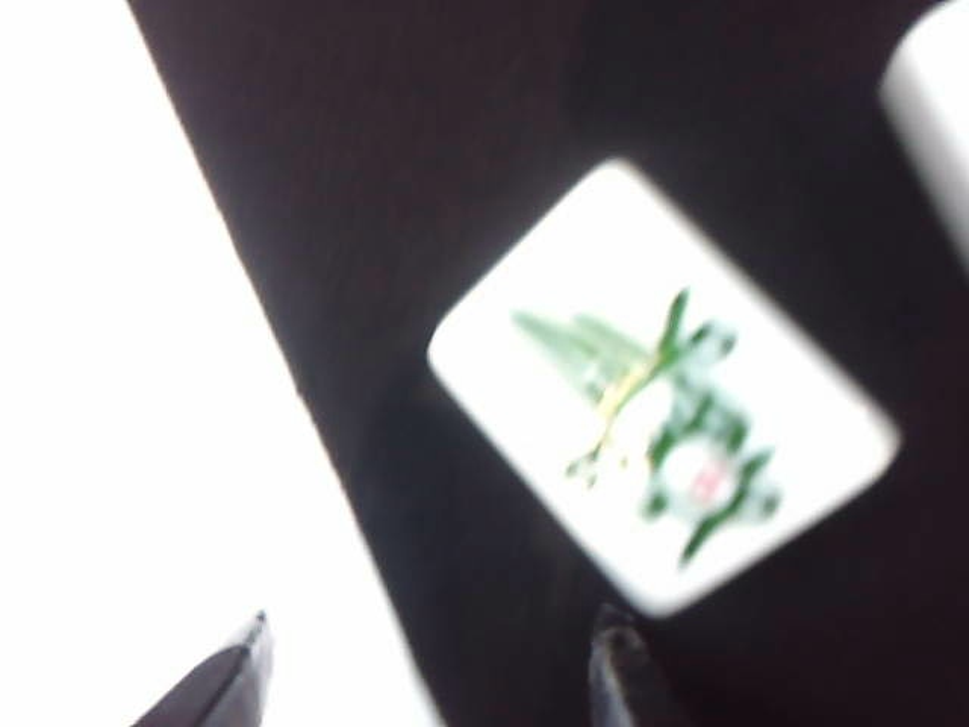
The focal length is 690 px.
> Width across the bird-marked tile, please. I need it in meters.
Roughly 0.042 metres.
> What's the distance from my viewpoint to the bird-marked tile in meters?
Looks like 0.072 metres.
